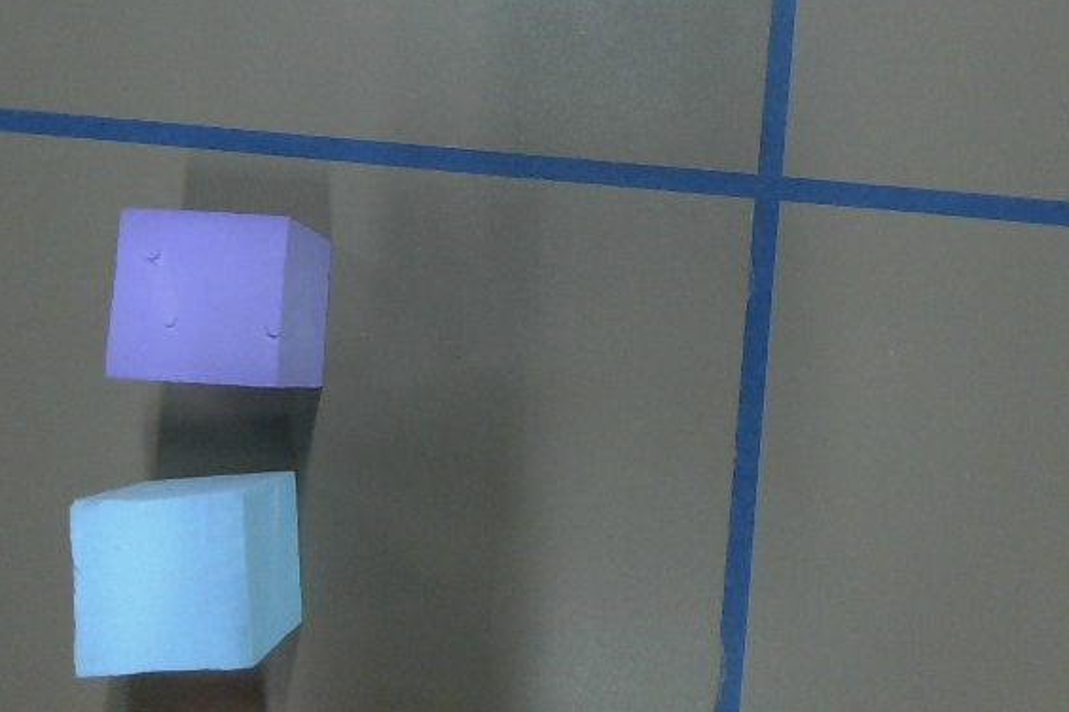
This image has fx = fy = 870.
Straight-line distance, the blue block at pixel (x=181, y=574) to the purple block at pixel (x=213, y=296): 94 millimeters.
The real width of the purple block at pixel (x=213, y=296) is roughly 80 millimeters.
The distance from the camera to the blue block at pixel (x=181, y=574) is 286 millimeters.
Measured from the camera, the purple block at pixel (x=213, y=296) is 308 millimeters away.
